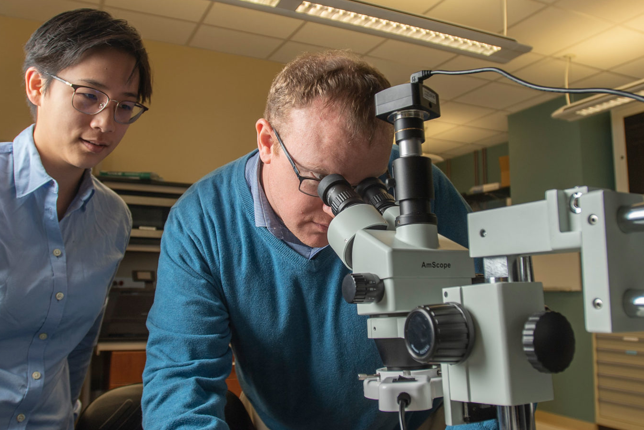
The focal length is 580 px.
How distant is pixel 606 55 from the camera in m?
4.52

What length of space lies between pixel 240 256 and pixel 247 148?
375 cm

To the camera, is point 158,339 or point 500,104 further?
point 500,104

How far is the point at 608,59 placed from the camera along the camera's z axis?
15.1 ft

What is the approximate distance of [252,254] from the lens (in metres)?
1.15

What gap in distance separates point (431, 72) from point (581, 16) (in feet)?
12.3

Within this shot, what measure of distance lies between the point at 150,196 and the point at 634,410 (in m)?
3.86

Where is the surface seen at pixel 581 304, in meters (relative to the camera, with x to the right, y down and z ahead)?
(2.34, 0.80, 5.29)

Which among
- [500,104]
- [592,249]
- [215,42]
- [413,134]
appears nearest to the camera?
[592,249]

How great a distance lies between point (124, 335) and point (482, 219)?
326 centimetres

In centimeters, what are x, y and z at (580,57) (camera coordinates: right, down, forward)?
(205, -125, 456)

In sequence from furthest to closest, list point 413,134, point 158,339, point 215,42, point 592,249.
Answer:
1. point 215,42
2. point 158,339
3. point 413,134
4. point 592,249

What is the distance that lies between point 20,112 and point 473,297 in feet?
14.0

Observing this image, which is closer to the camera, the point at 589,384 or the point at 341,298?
the point at 341,298

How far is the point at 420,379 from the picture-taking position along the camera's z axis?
0.68 m

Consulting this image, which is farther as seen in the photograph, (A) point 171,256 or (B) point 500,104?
(B) point 500,104

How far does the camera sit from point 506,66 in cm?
466

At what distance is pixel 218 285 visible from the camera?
3.68 feet

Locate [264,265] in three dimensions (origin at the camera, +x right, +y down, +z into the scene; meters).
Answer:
(-0.11, 0.10, 1.15)

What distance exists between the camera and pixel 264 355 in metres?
1.15

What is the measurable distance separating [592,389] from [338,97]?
4983 mm

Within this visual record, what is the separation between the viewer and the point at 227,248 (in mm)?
1142

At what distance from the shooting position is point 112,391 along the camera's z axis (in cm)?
123
